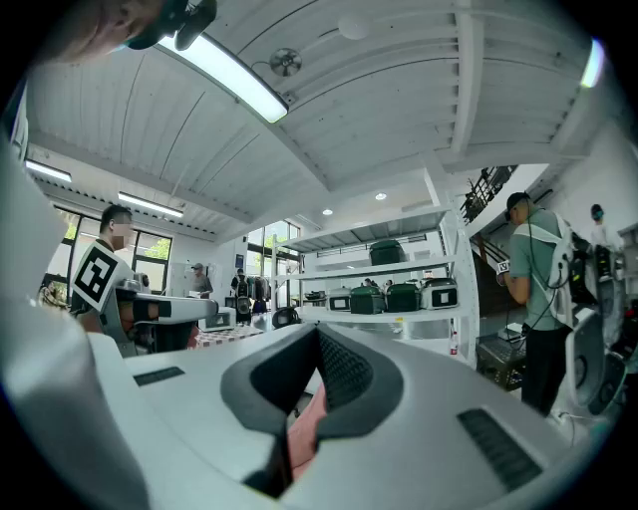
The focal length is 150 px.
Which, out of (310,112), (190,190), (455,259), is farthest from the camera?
(190,190)

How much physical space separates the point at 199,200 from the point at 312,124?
2.290 metres

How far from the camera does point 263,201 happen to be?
8.730 feet

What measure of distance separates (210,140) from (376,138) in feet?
6.209

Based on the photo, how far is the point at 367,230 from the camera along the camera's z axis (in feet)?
4.908

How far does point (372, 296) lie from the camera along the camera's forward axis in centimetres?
125.7

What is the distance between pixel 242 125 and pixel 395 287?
217.3cm

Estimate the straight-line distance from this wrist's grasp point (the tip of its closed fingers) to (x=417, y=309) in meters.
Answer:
1.371

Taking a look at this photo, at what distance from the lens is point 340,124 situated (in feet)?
4.175

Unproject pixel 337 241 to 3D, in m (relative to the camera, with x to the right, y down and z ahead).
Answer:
(0.218, -0.135, 1.865)

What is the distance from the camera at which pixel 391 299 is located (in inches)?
48.02

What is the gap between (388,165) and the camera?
1757 millimetres

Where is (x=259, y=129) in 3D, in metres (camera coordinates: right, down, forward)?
(-0.559, -1.138, 1.118)

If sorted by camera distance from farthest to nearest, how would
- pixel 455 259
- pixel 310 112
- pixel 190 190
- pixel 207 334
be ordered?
pixel 190 190 > pixel 207 334 > pixel 310 112 > pixel 455 259

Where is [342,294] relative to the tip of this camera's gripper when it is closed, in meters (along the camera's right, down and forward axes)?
(0.245, 0.392, 1.445)

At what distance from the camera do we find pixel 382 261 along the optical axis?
50.17 inches

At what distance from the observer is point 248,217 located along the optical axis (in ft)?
10.255

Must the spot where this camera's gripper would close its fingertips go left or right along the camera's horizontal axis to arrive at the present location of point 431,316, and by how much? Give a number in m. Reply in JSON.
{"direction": "right", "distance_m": 0.828}

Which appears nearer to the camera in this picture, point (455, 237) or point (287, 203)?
point (455, 237)

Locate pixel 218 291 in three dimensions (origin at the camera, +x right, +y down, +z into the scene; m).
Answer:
(-2.956, 1.144, 3.859)

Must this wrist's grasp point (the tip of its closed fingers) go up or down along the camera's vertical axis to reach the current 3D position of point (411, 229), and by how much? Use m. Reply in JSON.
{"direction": "up", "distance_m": 0.299}

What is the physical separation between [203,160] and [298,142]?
1.276 metres

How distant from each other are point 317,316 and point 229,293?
3990 millimetres

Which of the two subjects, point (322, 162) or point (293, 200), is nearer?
point (322, 162)

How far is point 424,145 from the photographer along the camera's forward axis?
1.412m

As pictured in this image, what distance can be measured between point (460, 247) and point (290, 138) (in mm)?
1983

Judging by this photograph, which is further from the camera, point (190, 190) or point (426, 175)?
point (190, 190)
